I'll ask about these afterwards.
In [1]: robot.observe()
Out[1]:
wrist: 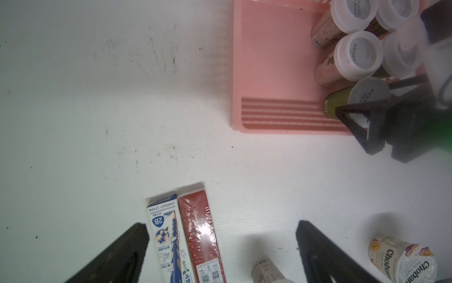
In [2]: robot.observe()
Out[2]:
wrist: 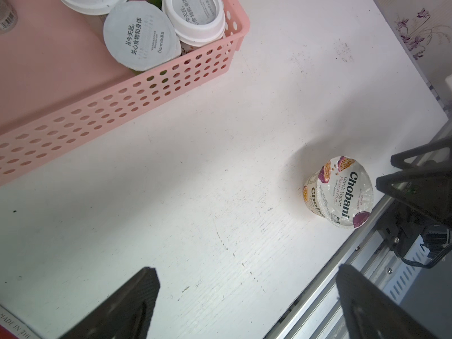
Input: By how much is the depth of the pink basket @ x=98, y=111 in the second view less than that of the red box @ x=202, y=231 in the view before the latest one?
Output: 0.068 metres.
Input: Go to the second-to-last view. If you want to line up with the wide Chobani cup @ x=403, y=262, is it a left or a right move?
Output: Right.
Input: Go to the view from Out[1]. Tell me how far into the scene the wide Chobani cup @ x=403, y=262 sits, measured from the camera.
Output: 0.282 metres.
